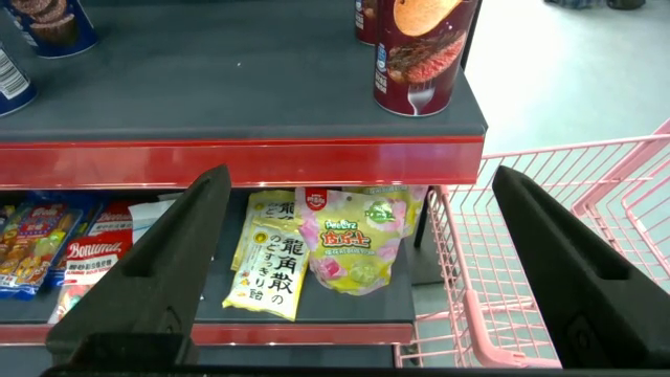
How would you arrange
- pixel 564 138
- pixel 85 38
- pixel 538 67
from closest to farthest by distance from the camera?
1. pixel 85 38
2. pixel 564 138
3. pixel 538 67

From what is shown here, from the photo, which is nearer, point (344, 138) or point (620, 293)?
point (620, 293)

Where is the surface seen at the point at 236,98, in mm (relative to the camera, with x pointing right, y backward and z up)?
(-85, -305, 79)

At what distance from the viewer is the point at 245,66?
1.140 ft

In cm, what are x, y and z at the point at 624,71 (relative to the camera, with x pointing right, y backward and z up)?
(176.8, -206.7, 70.7)

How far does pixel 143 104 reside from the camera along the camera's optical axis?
0.307 m

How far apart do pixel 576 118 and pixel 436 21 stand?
6.598 ft

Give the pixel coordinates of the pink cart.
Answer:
[503, 287]

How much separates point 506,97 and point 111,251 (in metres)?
2.004

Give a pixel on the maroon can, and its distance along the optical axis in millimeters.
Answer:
[420, 52], 239 millimeters

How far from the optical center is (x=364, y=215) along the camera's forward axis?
513 mm

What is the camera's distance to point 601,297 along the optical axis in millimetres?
74

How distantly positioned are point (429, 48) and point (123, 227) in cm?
67.3

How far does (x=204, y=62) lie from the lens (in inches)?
14.12

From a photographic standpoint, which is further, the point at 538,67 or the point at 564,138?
the point at 538,67

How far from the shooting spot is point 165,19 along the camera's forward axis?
445 millimetres

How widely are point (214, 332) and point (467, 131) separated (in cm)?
54.4

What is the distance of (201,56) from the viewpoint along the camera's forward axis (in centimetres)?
36.9

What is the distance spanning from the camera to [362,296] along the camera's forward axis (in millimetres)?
611
